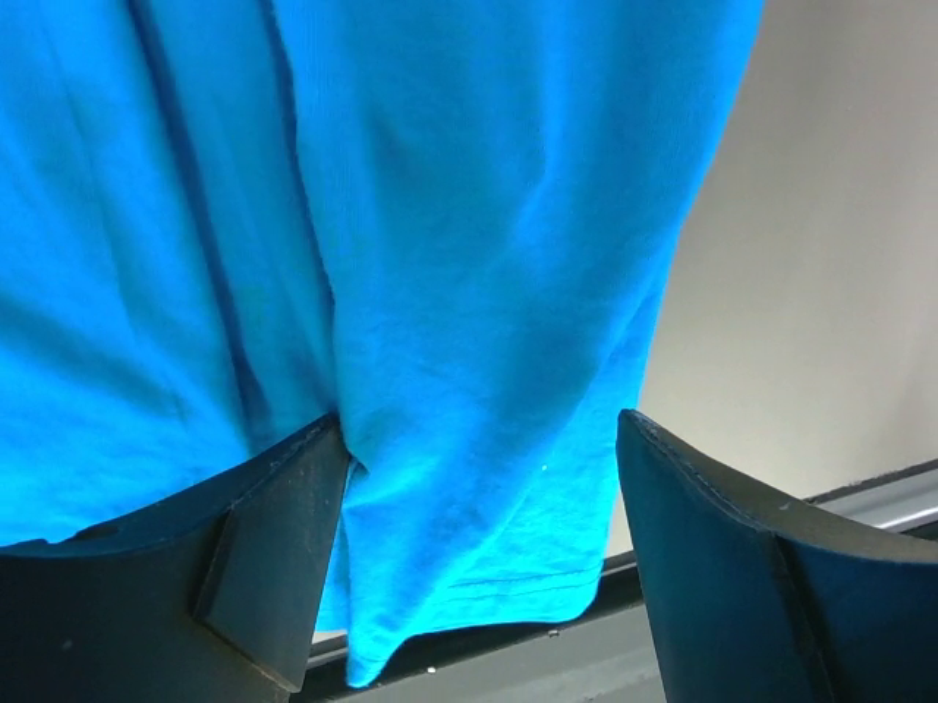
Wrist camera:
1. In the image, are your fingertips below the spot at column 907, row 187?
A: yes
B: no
A
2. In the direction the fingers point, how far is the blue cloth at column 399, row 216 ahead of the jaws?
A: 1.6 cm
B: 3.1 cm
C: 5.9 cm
A
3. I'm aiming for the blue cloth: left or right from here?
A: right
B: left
B
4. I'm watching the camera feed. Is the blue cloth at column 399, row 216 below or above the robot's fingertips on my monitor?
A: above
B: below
A
